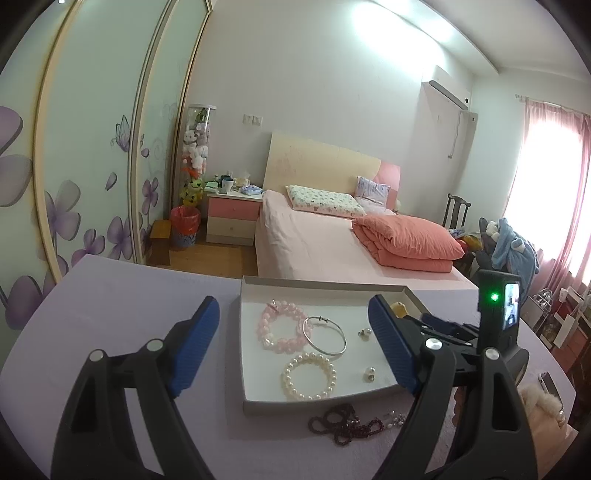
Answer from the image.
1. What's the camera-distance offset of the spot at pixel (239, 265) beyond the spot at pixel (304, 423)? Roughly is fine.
153 cm.
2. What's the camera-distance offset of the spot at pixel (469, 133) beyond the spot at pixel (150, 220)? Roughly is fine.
78 cm.
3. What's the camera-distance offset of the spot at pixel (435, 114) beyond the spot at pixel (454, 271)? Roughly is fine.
73 cm.
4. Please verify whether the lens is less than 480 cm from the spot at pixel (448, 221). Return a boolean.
True
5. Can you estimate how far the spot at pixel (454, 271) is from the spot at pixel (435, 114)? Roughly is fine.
205 cm.
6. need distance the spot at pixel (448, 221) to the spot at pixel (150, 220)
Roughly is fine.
321 cm.
